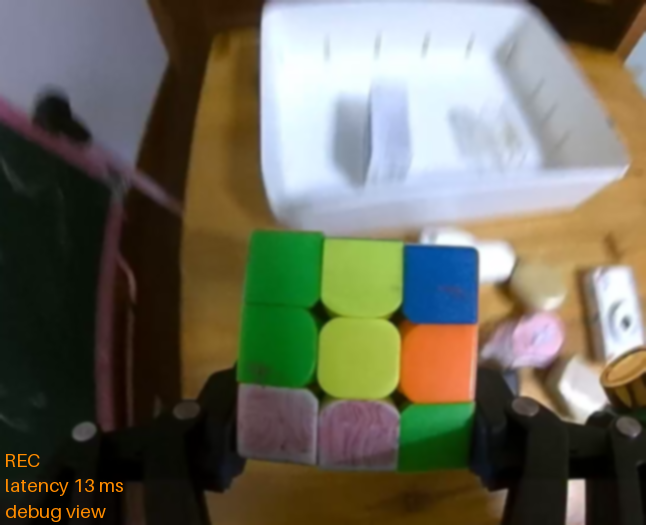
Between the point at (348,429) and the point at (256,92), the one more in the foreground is the point at (348,429).
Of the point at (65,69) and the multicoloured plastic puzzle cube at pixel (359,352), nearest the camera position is the multicoloured plastic puzzle cube at pixel (359,352).
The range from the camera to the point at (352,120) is 13.8 in.
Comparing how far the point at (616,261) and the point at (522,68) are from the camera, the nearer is the point at (616,261).
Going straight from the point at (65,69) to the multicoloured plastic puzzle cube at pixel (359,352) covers 37.8 in.
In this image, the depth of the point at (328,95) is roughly 14.2 in.
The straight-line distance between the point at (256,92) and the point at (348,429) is 14.9 in.
